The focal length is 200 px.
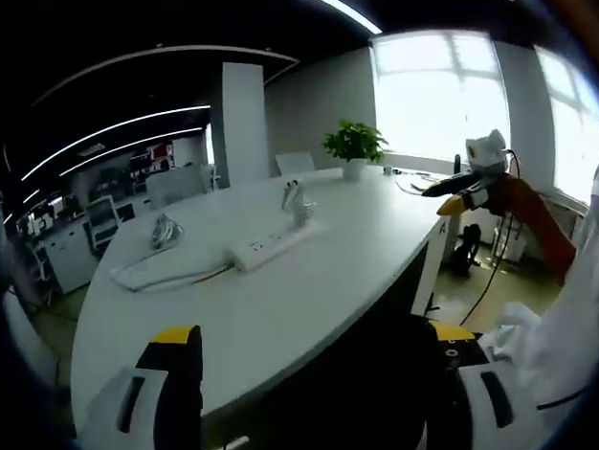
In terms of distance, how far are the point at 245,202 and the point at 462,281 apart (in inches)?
68.22

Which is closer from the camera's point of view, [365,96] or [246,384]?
[246,384]

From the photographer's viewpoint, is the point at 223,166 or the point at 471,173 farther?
the point at 223,166

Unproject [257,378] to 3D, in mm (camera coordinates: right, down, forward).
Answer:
(-42, 145, 149)

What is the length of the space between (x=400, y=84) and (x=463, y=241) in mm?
1991

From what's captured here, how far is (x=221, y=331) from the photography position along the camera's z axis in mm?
208

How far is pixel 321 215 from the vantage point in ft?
1.87

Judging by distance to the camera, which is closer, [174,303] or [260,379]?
[260,379]

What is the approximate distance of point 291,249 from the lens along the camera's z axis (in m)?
0.40

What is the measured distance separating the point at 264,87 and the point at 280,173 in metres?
3.17

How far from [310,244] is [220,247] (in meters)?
0.20

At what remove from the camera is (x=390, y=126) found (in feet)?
7.21

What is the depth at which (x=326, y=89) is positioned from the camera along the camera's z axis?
8.549 ft

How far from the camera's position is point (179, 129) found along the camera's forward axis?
456.4 centimetres

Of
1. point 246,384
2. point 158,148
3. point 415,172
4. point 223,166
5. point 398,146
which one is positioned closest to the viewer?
point 246,384

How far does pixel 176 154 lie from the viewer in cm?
470.8

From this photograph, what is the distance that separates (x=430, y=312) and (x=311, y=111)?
3.17m

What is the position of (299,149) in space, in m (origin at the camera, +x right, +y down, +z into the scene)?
(-0.017, -1.326, 3.404)

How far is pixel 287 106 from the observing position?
10.809 ft

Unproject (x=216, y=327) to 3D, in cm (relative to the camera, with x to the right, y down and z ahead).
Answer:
(-10.5, 12.6, 21.4)

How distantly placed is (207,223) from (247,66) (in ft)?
10.28

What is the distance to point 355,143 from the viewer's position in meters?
1.02

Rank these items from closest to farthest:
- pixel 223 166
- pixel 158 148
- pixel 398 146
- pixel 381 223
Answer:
pixel 381 223 → pixel 398 146 → pixel 223 166 → pixel 158 148
